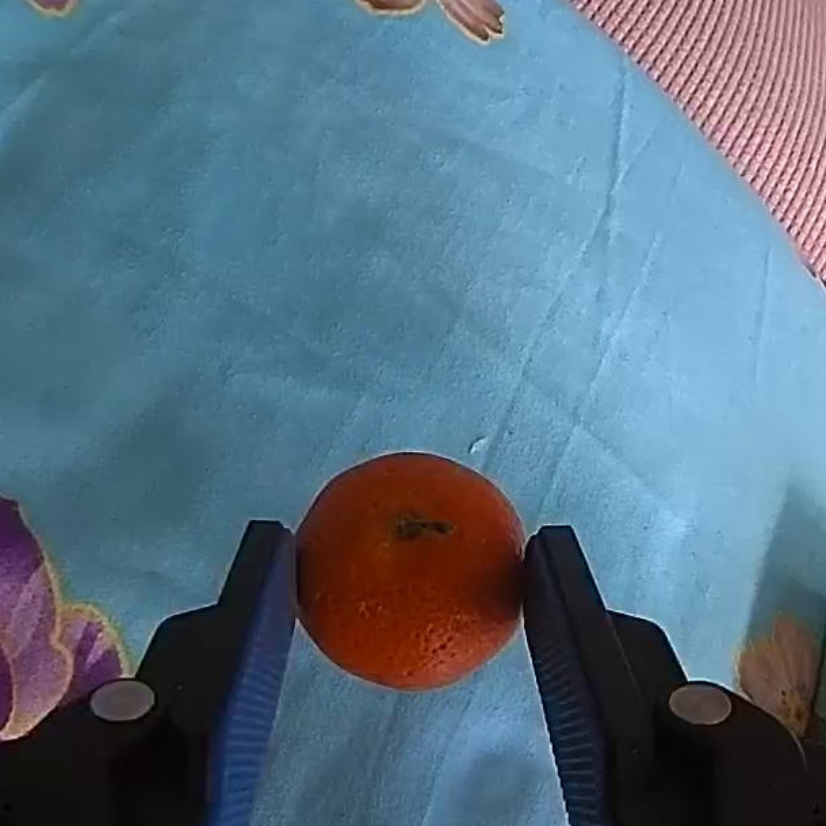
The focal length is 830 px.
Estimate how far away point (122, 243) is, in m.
0.186
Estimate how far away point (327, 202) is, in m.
0.222
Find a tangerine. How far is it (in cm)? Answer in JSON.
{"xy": [412, 542], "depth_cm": 11.8}
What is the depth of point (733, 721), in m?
0.071
